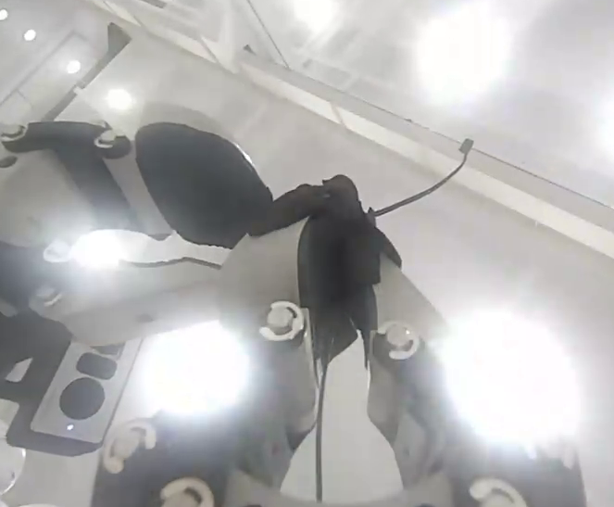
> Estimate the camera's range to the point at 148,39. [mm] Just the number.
6256
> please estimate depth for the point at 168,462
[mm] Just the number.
72
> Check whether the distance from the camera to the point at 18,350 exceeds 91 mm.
Yes
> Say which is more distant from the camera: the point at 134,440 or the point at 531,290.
point at 531,290
